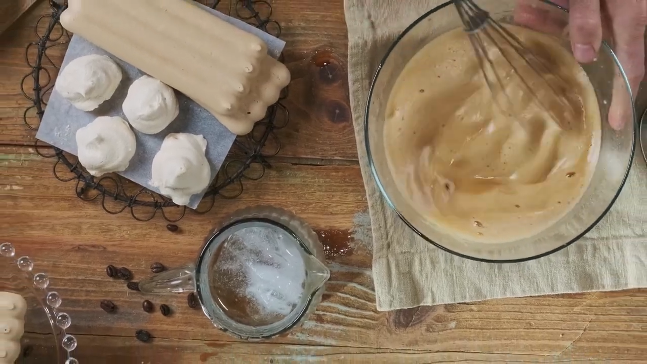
[request] Could you tell me the width of the glass measuring jug at x=253, y=274? Use centimetres. Tell me briefly.
[reply] Maybe 11.3 cm.
[request] Could you tell me the width of the jug handle at x=171, y=281? Use centimetres. Tell me briefly.
[reply] Maybe 2.0 cm.
[request] Could you tell me the width of the white meringue cookie at x=181, y=167? Use centimetres. Tell me briefly.
[reply] Maybe 5.1 cm.
